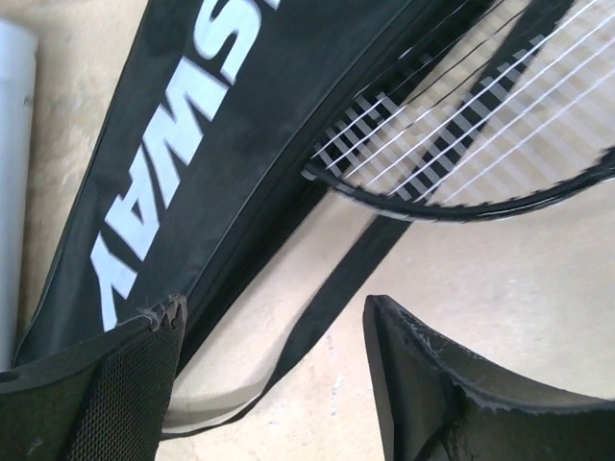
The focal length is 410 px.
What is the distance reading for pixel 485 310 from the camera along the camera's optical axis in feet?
0.799

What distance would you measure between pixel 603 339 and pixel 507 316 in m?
0.055

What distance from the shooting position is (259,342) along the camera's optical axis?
0.263 m

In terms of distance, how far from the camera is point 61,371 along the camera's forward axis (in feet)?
0.254

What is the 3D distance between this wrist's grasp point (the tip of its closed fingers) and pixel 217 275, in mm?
65

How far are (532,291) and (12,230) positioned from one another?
0.315 m

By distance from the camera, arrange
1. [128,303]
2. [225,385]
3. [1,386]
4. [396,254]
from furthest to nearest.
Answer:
[225,385]
[396,254]
[128,303]
[1,386]

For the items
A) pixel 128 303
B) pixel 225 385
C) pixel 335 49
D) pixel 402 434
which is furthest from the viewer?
pixel 225 385

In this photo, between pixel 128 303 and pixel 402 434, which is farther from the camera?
pixel 128 303

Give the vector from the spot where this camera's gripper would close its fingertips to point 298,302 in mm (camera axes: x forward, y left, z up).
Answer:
(110, -3, -18)

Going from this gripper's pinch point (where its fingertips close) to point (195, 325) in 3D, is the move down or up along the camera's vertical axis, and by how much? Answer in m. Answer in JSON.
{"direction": "down", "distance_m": 0.023}

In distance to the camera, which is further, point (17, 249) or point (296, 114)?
point (17, 249)

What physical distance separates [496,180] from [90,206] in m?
0.243

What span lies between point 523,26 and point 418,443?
232mm

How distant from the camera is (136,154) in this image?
9.24 inches

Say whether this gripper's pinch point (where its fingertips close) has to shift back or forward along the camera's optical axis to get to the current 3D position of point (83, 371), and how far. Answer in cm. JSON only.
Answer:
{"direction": "back", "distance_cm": 7.0}

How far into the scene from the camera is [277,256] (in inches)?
10.13

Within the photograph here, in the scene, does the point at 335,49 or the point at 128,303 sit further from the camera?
the point at 128,303

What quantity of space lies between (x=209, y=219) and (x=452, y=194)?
13.9 cm

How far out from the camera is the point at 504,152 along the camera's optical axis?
0.774ft

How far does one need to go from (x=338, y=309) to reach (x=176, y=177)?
0.404 ft

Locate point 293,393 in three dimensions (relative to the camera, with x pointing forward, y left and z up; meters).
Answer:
(0.263, 0.009, -0.104)

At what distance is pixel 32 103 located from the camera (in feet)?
0.839

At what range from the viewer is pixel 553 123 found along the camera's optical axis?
231mm

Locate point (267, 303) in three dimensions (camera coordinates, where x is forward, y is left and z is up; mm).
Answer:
(261, 25, -46)

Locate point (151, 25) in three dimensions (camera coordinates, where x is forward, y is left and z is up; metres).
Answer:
(0.240, 0.091, 0.120)

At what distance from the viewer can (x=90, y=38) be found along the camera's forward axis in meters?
0.262
